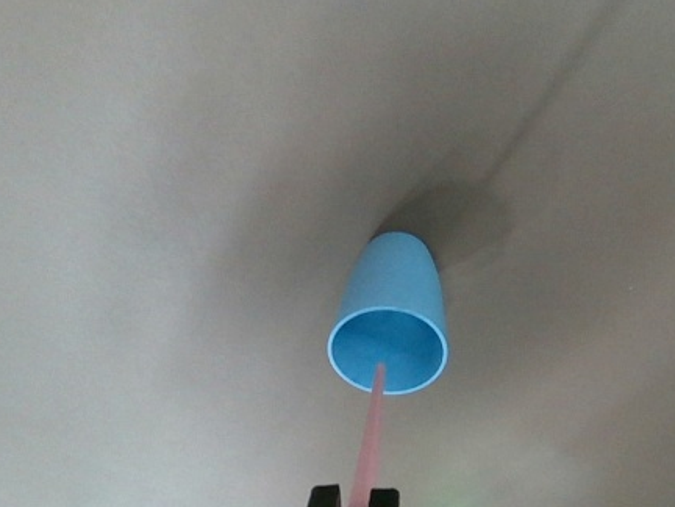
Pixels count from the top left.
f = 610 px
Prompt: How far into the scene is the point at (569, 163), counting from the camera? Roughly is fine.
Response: 0.40 metres

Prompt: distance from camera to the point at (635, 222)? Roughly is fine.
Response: 0.42 metres

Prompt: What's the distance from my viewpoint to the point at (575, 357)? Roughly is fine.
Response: 0.50 metres

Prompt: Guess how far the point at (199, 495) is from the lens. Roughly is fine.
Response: 0.69 metres

